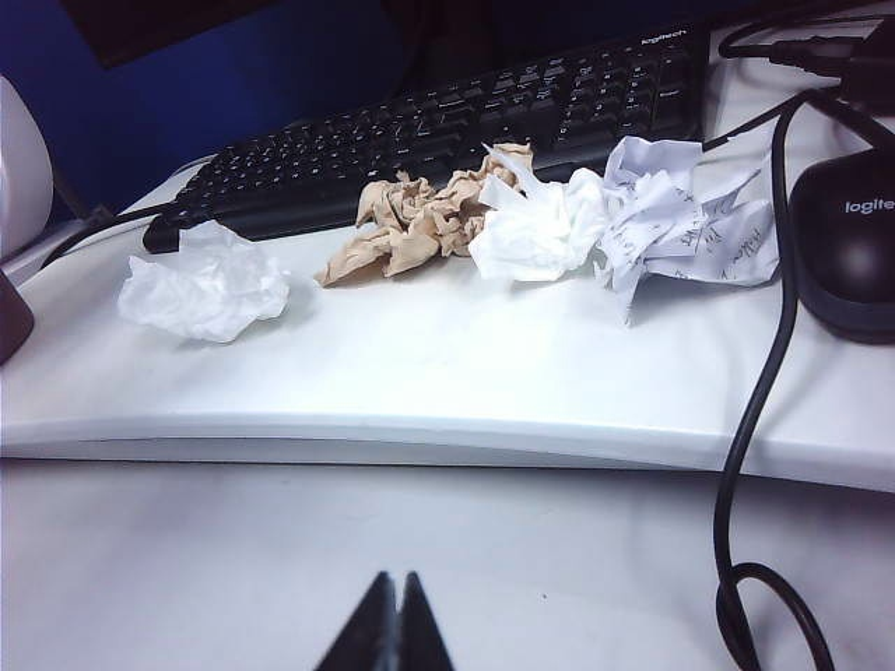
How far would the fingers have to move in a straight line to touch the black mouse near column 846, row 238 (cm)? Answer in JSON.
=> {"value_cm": 18.2}
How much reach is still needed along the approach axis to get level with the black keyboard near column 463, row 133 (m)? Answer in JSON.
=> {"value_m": 0.372}
